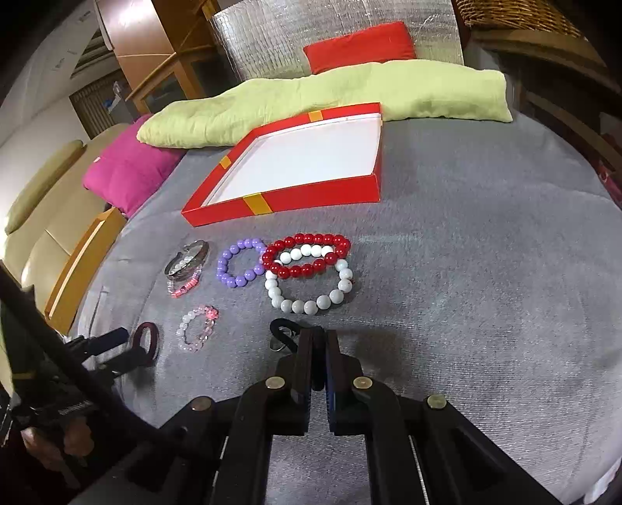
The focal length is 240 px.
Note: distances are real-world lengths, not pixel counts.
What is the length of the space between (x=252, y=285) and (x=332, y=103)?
0.38 metres

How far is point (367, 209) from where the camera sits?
0.688 feet

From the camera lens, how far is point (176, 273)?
0.793 feet

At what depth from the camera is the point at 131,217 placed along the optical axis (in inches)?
17.99

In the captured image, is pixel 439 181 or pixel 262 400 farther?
pixel 439 181

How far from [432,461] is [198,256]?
26.3 cm

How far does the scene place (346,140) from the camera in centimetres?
30.7

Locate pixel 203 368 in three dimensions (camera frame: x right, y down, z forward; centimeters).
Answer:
(-8.9, 7.6, 16.4)

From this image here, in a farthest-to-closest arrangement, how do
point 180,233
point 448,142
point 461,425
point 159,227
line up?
point 159,227, point 180,233, point 448,142, point 461,425

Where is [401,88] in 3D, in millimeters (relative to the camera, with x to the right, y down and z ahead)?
(154, -331, 311)

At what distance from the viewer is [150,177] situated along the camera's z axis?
498 millimetres

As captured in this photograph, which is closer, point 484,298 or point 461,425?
point 461,425

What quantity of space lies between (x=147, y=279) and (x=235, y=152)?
0.898 ft

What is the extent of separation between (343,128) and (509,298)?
34.8 centimetres

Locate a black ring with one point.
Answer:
[282, 330]

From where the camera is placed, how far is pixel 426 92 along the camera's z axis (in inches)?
11.31

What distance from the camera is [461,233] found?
0.17 m

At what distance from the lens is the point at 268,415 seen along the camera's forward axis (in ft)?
0.20
